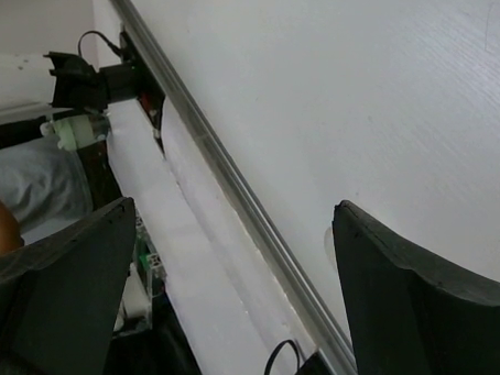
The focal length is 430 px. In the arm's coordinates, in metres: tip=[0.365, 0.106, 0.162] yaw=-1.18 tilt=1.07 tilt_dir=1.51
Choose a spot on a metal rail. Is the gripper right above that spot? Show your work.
Metal rail: pixel (334, 345)
Where the gripper would land: (490, 122)
Offset right in the image ≈ -0.093 m
Offset up in the image ≈ -0.270 m
Image right, in the arm's axes = (cos(yaw), sin(yaw)) = (cos(-1.18), sin(-1.18)) = (0.381, -0.925)
Image up, in the arm's axes = (-sin(yaw), cos(yaw)) = (0.925, 0.381)
Move = offset right · image right + offset up · image up = -0.093 · (0.381, -0.925) + (-0.270) · (0.925, 0.381) = (-0.285, -0.017) m
Goal = tip + move = (0.365, 0.106) + (-0.285, -0.017) = (0.080, 0.089) m
Length of the move = √((-0.285)² + (-0.017)²) = 0.286 m
Lined up (within 0.02 m)? 0.286 ≥ 0.02, so no
